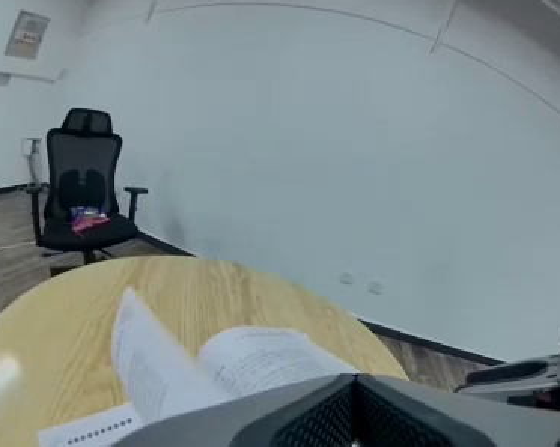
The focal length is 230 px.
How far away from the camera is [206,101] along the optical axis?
1.791 meters

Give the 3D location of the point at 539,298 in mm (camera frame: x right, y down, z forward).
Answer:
(2061, 527, 993)

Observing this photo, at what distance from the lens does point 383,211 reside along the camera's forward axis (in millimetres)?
1422

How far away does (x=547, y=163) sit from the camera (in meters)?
0.934

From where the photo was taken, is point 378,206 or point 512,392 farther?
point 378,206

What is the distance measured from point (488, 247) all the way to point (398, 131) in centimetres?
105.0

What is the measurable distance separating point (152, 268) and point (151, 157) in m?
1.976

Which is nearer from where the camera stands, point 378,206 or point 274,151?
point 378,206

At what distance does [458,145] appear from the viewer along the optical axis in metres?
1.197

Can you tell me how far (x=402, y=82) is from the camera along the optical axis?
1288 millimetres

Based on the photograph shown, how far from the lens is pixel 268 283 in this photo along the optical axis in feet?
1.563

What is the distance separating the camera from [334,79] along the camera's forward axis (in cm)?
144.2

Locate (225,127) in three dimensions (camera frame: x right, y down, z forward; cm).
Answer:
(-42.7, -71.9, 175.7)

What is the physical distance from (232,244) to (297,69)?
4.449 feet

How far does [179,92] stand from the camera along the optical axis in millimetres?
1876

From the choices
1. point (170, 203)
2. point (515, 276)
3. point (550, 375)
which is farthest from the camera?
point (170, 203)

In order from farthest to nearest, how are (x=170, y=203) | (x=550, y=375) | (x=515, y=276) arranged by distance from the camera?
(x=170, y=203), (x=515, y=276), (x=550, y=375)

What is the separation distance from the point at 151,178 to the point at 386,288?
7.179 ft

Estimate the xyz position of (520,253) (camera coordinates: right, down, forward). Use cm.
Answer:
(172.7, 14.1, 106.3)

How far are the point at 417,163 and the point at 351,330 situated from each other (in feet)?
4.444

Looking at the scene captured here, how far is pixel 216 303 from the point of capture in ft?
1.218

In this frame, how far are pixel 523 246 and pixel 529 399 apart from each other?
6.038ft

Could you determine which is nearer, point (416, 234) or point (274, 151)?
point (416, 234)
